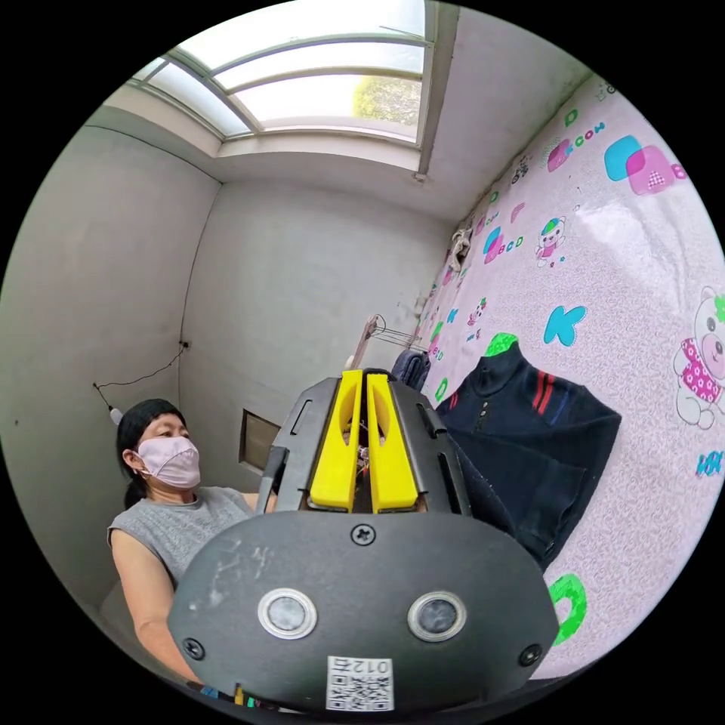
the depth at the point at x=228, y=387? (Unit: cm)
302.1 centimetres
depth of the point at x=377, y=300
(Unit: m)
2.403 metres
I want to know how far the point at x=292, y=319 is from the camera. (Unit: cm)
259.1 centimetres
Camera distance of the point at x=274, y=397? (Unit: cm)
291.8 centimetres
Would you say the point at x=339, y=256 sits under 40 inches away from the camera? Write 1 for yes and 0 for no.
0
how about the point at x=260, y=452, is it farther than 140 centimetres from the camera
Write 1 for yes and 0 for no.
1
